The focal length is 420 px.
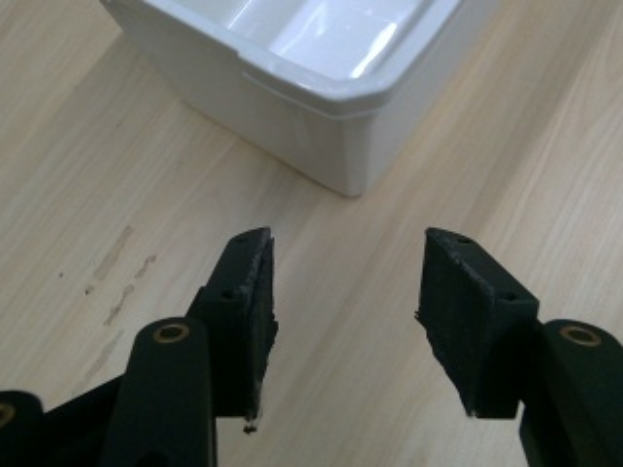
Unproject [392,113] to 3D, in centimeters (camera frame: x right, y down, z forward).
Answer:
(3.6, -5.4, 19.0)

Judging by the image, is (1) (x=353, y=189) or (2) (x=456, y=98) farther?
(2) (x=456, y=98)

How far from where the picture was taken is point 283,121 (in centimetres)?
20.2

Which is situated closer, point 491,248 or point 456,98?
point 491,248

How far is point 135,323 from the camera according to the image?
25.9 cm

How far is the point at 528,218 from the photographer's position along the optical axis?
0.819 feet

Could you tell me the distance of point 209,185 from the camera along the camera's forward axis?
278mm

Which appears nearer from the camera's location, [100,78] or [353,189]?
[353,189]

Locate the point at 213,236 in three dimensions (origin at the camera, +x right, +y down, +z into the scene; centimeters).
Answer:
(-6.2, 0.2, 26.8)

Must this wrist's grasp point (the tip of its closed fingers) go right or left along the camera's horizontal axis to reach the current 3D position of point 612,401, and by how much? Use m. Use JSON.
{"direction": "right", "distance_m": 0.029}

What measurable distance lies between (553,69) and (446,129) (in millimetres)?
83

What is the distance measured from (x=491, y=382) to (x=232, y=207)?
0.217 m

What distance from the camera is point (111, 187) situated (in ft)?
0.939

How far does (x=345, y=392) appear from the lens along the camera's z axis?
0.772ft

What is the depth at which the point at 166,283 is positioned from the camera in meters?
0.264

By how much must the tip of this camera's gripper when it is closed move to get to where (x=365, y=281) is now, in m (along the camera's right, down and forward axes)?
(0.022, 0.021, 0.137)

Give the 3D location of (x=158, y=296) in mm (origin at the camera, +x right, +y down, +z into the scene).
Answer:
(-95, 39, 262)

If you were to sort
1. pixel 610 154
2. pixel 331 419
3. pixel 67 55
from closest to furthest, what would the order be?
pixel 331 419 < pixel 610 154 < pixel 67 55

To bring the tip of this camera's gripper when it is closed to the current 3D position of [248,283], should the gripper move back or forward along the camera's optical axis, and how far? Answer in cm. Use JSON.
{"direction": "back", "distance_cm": 3.3}

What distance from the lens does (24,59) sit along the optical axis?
328 mm

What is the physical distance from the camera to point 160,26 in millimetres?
175

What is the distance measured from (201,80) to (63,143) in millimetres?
148

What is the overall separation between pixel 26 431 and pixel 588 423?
0.231 ft

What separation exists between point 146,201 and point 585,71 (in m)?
0.298

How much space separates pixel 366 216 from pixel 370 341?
0.074 meters

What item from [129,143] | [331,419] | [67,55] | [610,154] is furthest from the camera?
[67,55]

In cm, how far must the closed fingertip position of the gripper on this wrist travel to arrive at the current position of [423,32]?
8.6
